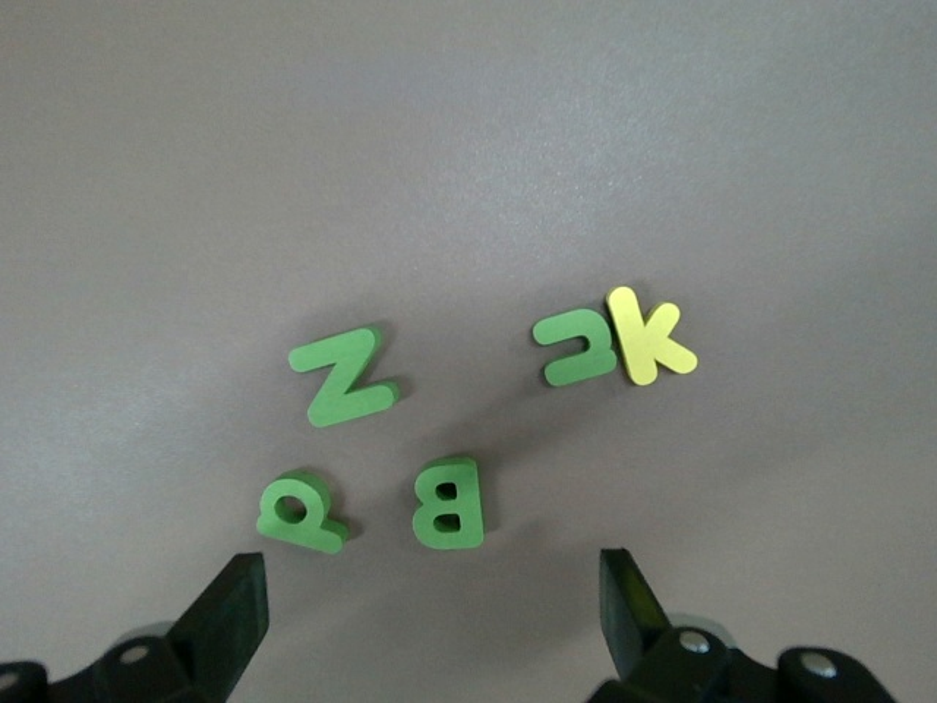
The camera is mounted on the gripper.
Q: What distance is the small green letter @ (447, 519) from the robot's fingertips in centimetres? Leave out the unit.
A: 4.1
